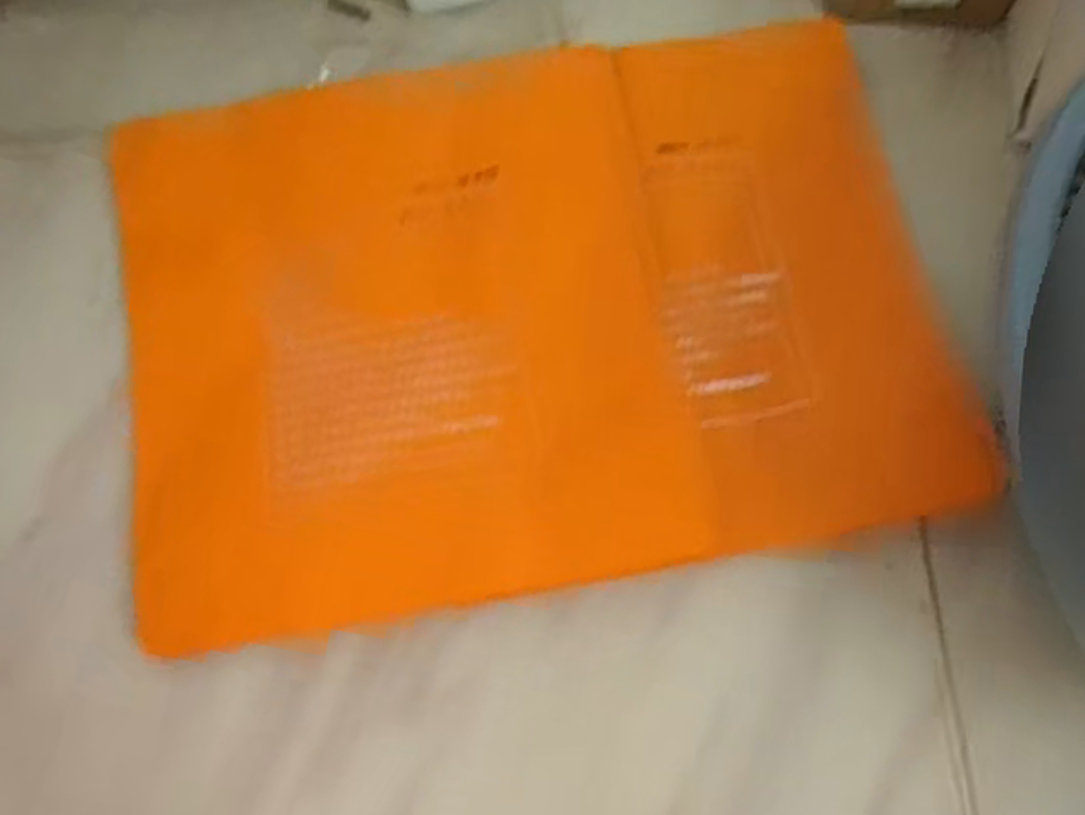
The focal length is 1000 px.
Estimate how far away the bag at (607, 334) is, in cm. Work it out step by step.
Endpoints: (130, 546), (978, 395)
Actual span ≈ 36.6 cm
Span in pixels = sqrt((978 - 130)^2 + (546 - 395)^2) = 861 px
Depth = focal length * actual span / span in pixels = 1000 * 36.6 / 861 = 42.5 cm
